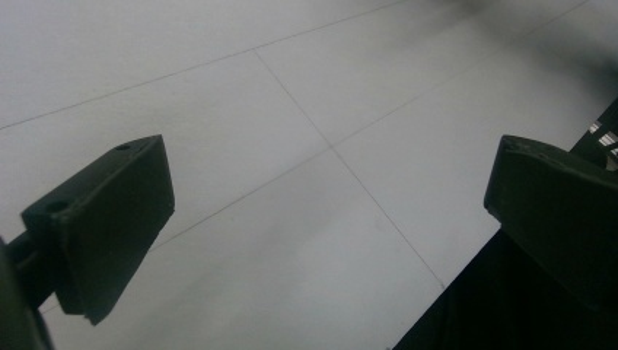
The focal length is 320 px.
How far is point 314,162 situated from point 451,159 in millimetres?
105

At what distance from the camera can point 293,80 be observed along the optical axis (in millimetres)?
222

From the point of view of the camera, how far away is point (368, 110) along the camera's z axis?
0.228 metres

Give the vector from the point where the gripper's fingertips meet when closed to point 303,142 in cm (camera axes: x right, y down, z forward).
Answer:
(-0.8, -1.6, 9.3)

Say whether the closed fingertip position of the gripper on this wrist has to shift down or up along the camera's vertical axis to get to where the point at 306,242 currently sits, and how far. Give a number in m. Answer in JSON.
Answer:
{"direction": "down", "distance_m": 0.041}

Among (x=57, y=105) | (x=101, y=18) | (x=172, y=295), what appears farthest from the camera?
(x=101, y=18)

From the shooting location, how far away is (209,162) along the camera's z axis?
178mm

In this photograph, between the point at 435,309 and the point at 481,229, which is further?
the point at 481,229

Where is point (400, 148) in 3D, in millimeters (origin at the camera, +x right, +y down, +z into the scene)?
(63, -19, 220)

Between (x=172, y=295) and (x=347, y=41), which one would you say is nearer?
(x=172, y=295)

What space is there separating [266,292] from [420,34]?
0.259 meters

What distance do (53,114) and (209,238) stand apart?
107mm

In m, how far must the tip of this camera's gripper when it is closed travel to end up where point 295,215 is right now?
0.076

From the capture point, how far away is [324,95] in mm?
223

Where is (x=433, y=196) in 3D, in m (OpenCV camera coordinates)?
(0.083, 0.014, 0.210)

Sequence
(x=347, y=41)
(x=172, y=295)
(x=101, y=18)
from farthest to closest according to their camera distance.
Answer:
(x=347, y=41) → (x=101, y=18) → (x=172, y=295)

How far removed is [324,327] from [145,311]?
0.083m

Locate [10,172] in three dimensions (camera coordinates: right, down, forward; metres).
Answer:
(-0.141, -0.001, 0.149)

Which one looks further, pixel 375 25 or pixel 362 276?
pixel 375 25

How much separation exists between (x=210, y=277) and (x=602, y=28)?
0.531m

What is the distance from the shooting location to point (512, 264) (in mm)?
202

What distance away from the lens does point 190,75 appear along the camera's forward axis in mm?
201

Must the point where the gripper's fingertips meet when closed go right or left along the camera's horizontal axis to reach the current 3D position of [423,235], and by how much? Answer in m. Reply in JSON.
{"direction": "right", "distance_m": 0.065}

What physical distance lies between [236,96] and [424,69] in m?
0.162

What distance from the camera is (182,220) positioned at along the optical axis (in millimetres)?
160

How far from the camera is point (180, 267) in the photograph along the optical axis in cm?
15.0

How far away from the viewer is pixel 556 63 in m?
0.329
